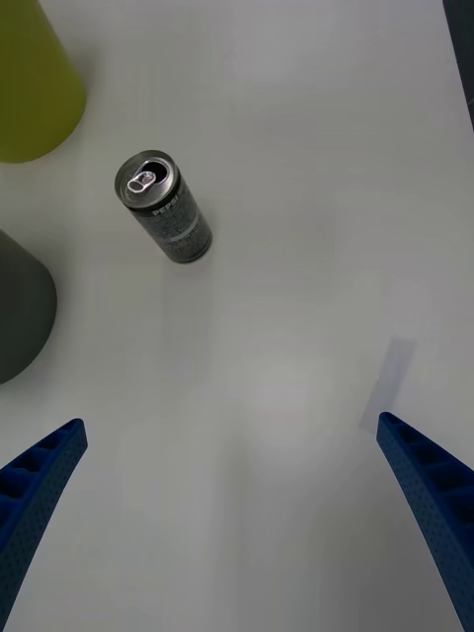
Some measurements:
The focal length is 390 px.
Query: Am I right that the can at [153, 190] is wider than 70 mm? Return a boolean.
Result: False
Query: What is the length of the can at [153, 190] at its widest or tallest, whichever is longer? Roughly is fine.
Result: 110 mm
